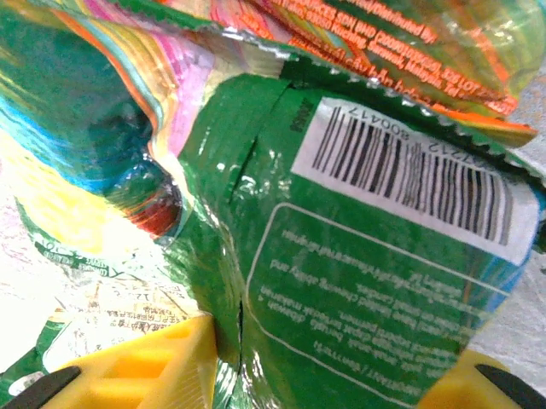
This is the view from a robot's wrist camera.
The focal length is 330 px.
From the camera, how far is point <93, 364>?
6.5 centimeters
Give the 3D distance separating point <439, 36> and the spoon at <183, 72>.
I don't see a spoon.
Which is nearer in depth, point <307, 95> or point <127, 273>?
point <307, 95>
